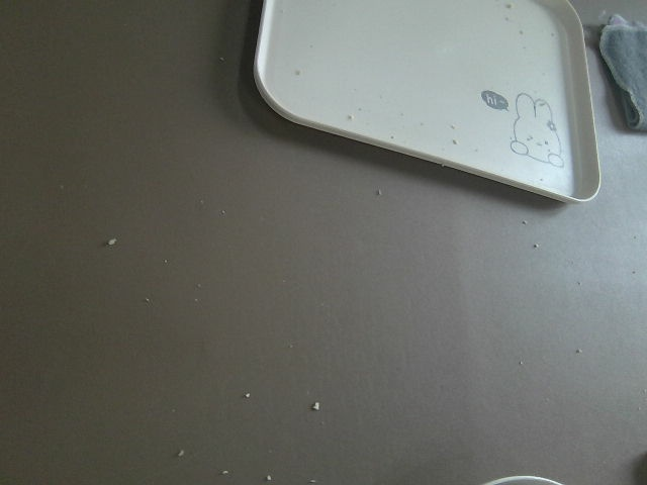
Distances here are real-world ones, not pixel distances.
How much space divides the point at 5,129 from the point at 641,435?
1.552ft

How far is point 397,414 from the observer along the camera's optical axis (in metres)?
0.28

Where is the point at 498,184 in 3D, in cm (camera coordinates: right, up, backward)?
(13.7, 4.8, -36.8)

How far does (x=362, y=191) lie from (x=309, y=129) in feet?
0.17

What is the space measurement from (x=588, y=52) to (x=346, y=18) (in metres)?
0.28

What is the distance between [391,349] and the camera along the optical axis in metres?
0.29

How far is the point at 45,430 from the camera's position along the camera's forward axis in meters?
0.21

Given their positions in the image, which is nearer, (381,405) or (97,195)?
(97,195)

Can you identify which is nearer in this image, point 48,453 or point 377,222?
point 48,453

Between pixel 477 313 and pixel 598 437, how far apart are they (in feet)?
0.44

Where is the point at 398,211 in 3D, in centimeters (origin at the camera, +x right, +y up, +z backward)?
(5.1, 2.3, -32.1)

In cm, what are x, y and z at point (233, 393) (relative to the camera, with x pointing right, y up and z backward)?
(-4.8, -7.8, -24.8)

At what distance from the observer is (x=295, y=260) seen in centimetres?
28.1

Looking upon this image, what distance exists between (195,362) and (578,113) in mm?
393

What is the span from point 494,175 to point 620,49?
0.859 feet

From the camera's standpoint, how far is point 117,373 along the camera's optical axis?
22.8cm

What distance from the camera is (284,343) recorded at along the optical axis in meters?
0.27

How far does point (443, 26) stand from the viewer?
38.5 cm

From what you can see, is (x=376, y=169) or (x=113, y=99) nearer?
(x=113, y=99)

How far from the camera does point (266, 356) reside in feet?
0.85

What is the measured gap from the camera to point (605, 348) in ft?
1.21

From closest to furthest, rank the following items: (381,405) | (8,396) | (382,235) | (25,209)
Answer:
(8,396)
(25,209)
(381,405)
(382,235)

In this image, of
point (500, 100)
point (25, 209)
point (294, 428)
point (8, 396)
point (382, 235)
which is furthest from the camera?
point (500, 100)
